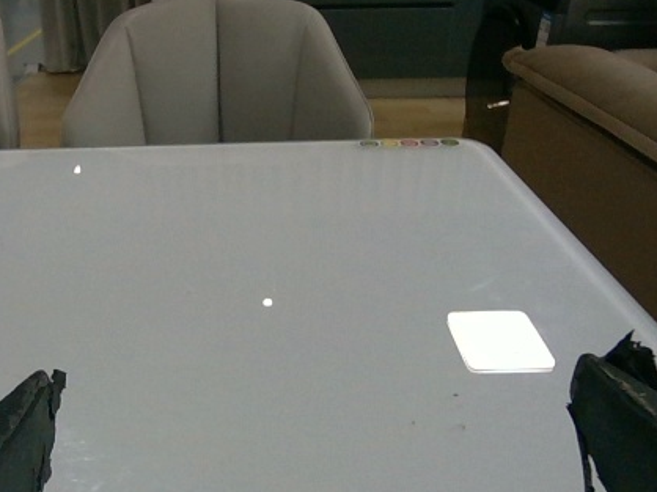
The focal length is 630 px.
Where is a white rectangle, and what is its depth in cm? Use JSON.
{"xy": [495, 341], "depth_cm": 51.2}
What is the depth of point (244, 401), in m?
0.456
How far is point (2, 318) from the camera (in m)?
0.546
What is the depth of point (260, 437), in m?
0.427
